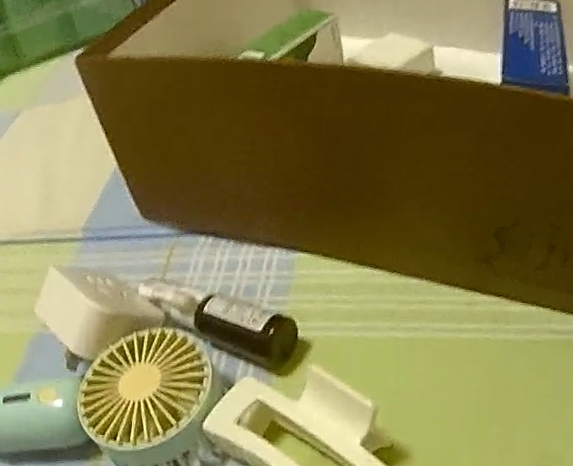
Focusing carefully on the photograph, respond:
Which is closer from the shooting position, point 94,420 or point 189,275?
point 94,420

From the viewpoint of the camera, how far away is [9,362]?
1.103 feet

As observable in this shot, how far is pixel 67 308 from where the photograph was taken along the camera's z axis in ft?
0.957

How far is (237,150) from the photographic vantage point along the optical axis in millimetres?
318

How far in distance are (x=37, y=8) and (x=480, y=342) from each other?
52.7cm

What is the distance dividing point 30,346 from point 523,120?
0.281m

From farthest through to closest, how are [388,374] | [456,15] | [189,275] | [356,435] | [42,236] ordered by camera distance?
1. [456,15]
2. [42,236]
3. [189,275]
4. [388,374]
5. [356,435]

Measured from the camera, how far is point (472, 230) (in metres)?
0.286

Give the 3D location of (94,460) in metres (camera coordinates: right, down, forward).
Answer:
(-0.091, 0.104, 0.279)

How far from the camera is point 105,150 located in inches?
18.58

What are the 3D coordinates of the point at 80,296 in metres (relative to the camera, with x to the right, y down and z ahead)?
(-0.096, 0.027, 0.288)

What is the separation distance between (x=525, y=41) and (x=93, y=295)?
0.927 feet

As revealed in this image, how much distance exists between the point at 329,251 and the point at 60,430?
0.543ft

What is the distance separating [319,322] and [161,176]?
12.4 centimetres

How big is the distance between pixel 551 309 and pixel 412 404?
88 mm

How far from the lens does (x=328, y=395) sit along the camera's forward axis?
0.244m

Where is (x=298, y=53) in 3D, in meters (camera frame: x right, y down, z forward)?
(0.008, -0.122, 0.425)

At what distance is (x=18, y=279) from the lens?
38.8cm

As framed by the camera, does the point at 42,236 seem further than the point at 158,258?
Yes

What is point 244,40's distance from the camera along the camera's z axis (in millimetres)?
464

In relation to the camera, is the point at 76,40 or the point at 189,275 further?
the point at 76,40

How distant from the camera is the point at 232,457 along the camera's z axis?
0.879 ft

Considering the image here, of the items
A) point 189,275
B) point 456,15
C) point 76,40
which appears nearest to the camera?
point 189,275
